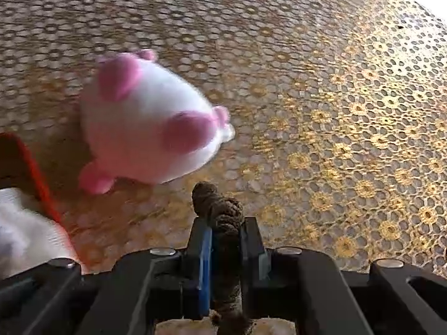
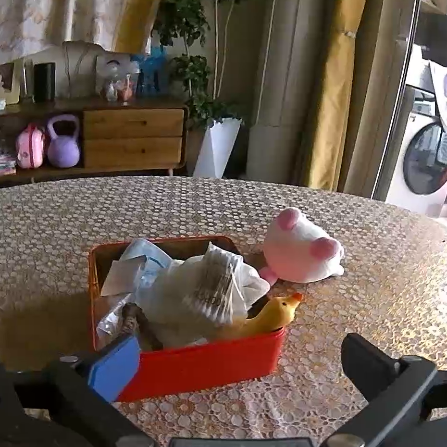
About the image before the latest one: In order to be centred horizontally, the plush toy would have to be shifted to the right.
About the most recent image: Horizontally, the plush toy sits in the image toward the right.
